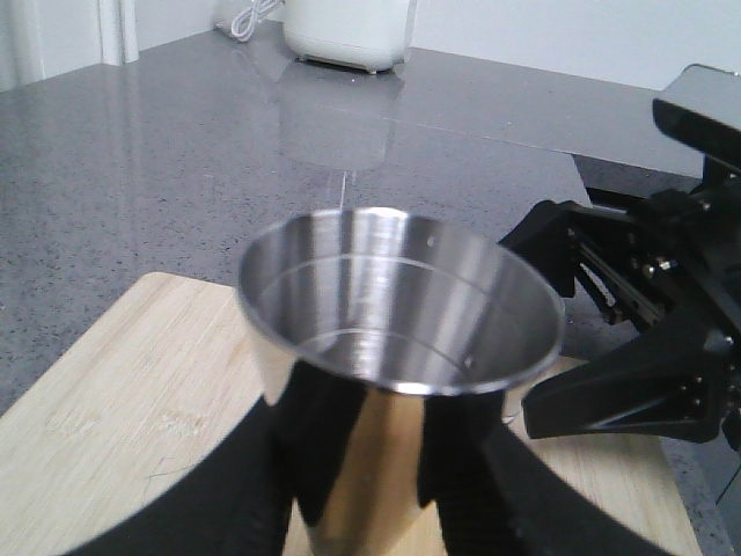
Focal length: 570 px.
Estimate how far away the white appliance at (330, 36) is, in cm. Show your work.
True span ~ 20.4 cm
Edge pixels: (285, 36), (410, 36)
Apparent span = 410 - 285 = 125 px
Distance = focal length * true span / apparent span = 570 * 20.4 / 125 = 93.0 cm
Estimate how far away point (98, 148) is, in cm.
52.2
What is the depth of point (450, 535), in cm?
9.5
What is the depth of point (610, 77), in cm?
119.0
